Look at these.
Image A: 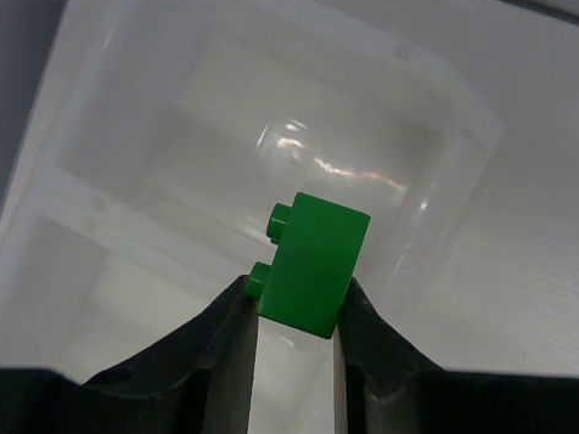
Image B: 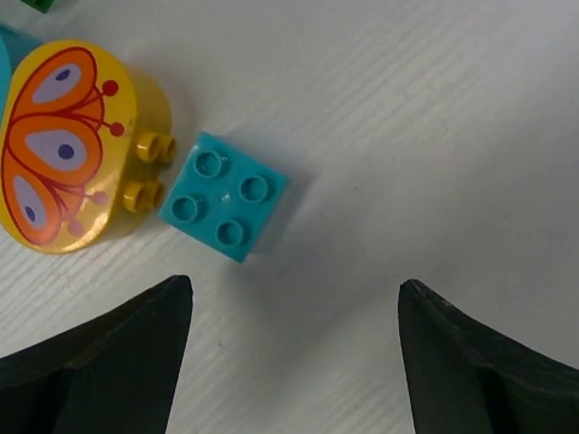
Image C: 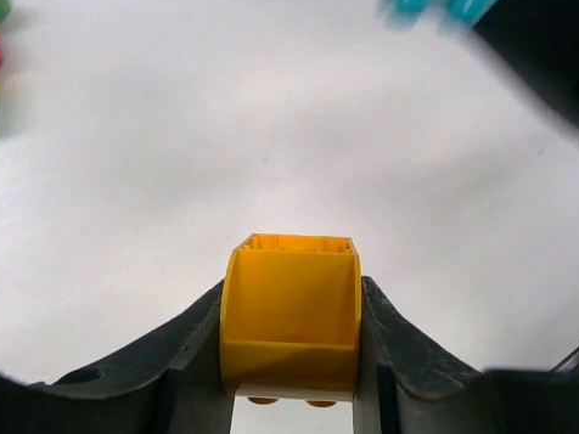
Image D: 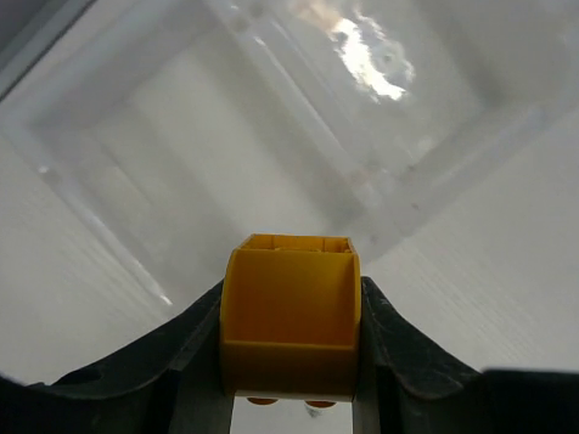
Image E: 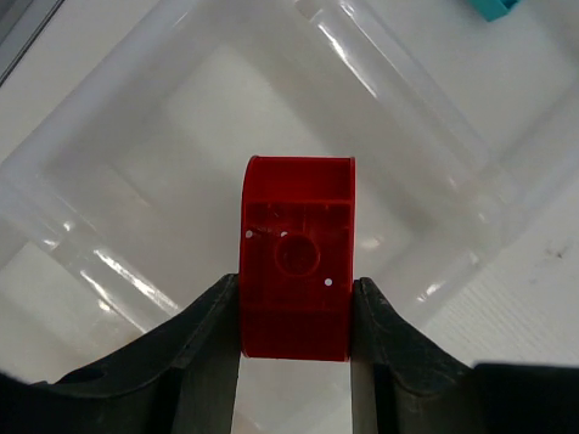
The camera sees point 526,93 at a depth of 10 inches.
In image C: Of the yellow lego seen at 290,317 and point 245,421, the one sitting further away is point 245,421.
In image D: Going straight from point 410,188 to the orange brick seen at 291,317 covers 7 inches.
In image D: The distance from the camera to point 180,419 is 3 inches.
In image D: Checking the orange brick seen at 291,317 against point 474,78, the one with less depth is the orange brick seen at 291,317.
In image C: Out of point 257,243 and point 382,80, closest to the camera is point 257,243.
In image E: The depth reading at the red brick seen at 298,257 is 5 inches.
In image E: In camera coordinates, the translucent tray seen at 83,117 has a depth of 6 inches.
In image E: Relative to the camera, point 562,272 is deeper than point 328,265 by 5 inches.
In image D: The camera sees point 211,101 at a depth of 11 inches.
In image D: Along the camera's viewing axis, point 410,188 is 11 inches out.
